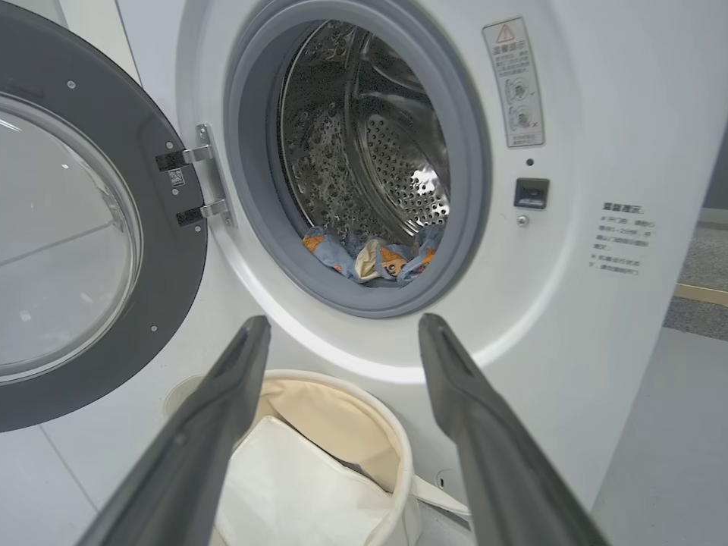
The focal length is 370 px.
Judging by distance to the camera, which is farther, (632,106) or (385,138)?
(385,138)

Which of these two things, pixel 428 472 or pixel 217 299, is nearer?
pixel 428 472

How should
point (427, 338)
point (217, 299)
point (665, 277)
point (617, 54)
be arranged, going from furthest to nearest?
point (217, 299) → point (665, 277) → point (617, 54) → point (427, 338)

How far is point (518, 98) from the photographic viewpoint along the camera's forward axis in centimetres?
26.9

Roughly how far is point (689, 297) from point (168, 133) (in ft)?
3.312

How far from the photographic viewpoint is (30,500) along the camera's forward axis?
614 millimetres

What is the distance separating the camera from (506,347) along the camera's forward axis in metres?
0.334

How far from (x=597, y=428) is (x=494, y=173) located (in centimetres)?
23.0

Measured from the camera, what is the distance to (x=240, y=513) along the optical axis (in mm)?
470

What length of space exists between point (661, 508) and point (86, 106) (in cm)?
90.2

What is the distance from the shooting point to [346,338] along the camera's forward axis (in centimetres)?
49.9

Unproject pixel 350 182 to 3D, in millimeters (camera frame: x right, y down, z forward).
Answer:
(-29, -185, 780)

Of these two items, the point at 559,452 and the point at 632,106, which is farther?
the point at 559,452

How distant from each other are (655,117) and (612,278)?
10.1cm

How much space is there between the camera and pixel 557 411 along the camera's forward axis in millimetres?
328

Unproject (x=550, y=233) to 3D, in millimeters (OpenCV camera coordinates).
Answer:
(138, -29, 287)

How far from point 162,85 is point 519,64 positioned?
1.412ft

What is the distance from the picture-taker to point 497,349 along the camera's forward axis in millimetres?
343

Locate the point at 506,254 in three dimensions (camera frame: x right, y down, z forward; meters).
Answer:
(0.118, -0.015, 0.320)

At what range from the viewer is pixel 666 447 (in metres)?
0.595

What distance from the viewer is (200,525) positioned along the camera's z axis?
0.062 m

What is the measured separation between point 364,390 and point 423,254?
19.5 cm

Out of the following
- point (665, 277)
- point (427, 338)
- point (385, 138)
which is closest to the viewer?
point (427, 338)
